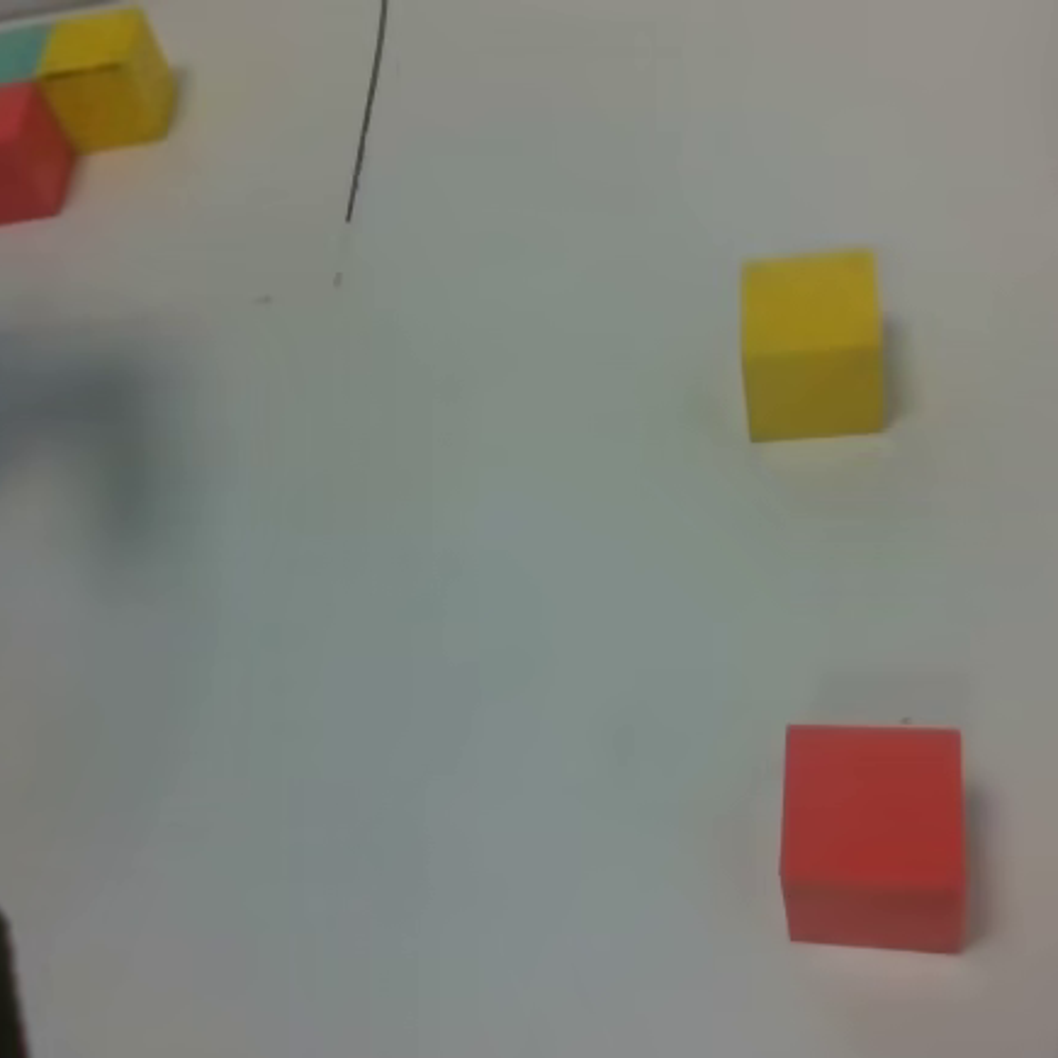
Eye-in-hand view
Prompt: If a scanner read the photo column by column starting from the left, which would it reach first: the building block template or the red block seen at (874, 830)?
Response: The building block template

Prompt: Suppose I flip the picture like a mirror. Where does the red block seen at (874, 830) land relative to the building block template: left or right?
Response: Left

Prompt: If you swept your eyes down from the top edge of the picture, which of the building block template or the red block seen at (874, 830) would you come to first?
Response: The building block template

